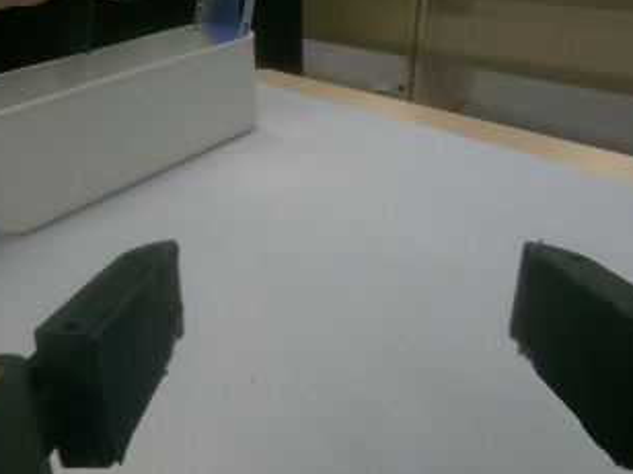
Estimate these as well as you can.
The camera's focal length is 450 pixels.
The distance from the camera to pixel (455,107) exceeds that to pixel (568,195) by 179.7 centimetres.
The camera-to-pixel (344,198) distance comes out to 36.7 centimetres.
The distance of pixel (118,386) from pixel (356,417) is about 16.7 centimetres.
